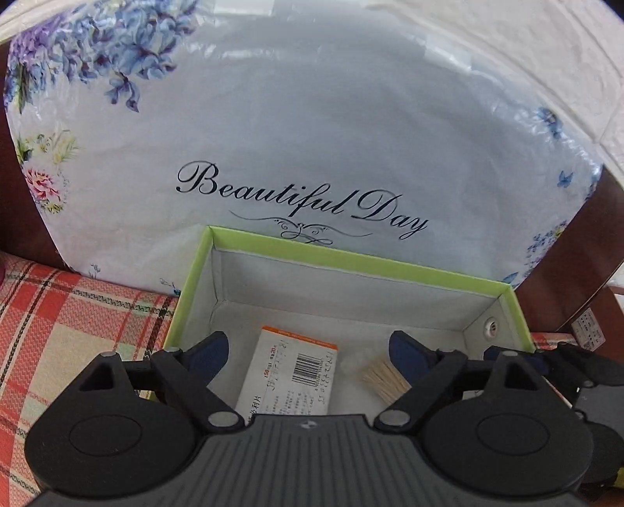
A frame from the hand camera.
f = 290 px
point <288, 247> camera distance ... 0.20 m
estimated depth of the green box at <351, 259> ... 0.21 m
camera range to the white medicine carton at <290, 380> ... 0.20 m
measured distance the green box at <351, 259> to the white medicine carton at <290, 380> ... 0.10 m
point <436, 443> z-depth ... 0.05 m
